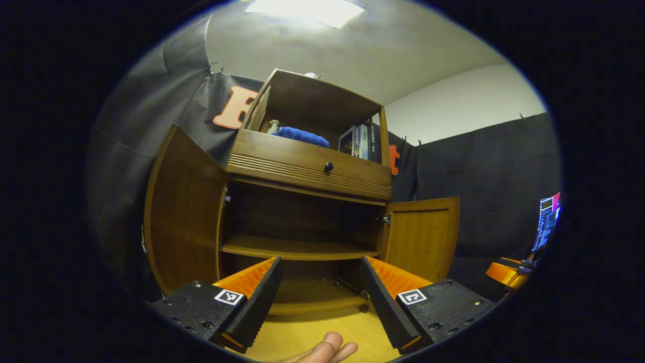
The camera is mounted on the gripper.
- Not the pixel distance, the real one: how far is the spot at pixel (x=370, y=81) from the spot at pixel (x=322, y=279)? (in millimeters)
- Approximately 2441 millimeters.
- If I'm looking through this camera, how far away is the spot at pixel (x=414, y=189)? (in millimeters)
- Approximately 1203 millimeters.
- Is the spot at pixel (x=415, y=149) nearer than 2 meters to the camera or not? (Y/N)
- Y.
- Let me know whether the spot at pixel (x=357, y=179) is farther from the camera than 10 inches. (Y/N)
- Y.
